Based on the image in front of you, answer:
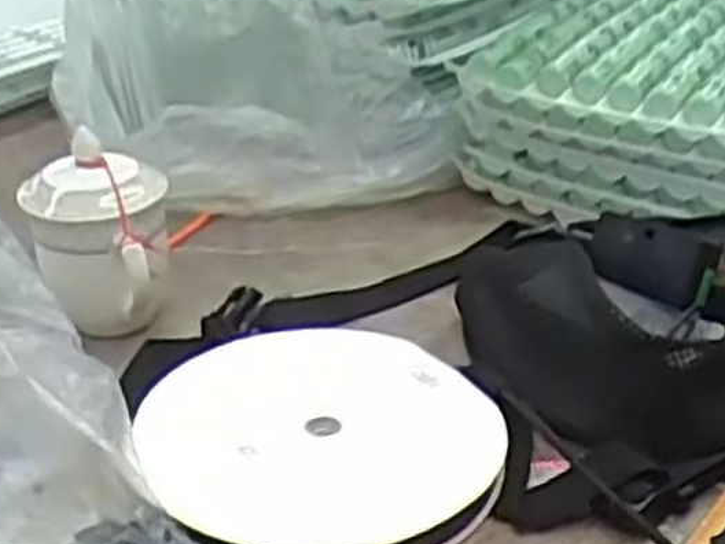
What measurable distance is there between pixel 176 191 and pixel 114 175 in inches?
6.69

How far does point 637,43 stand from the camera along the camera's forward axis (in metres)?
0.90

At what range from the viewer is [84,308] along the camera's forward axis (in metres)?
0.71

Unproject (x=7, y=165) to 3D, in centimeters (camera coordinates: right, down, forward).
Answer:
(-32.5, -9.7, 105.6)

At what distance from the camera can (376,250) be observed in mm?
832

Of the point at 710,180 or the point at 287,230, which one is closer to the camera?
the point at 710,180

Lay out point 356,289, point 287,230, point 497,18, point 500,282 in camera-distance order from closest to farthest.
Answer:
point 500,282
point 356,289
point 287,230
point 497,18

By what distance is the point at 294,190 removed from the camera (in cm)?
87.5

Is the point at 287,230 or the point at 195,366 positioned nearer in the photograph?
the point at 195,366

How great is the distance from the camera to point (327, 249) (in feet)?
2.78

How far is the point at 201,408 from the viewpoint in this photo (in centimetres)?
58.7

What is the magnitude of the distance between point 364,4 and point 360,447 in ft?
1.43

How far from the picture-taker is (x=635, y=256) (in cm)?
69.1

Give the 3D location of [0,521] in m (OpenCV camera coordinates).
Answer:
(-0.177, 0.123, 0.553)

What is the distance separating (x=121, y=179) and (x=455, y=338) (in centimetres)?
23.6

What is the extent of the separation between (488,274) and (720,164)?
0.21 m

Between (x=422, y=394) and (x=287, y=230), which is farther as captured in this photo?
(x=287, y=230)

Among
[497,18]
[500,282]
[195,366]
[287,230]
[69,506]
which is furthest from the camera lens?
[497,18]

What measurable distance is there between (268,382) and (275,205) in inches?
11.36

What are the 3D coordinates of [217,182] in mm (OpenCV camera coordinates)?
(-110, -68, 861)

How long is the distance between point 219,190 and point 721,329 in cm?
40.9

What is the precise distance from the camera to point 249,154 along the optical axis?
857mm

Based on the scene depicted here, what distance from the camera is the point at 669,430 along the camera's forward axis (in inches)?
22.84
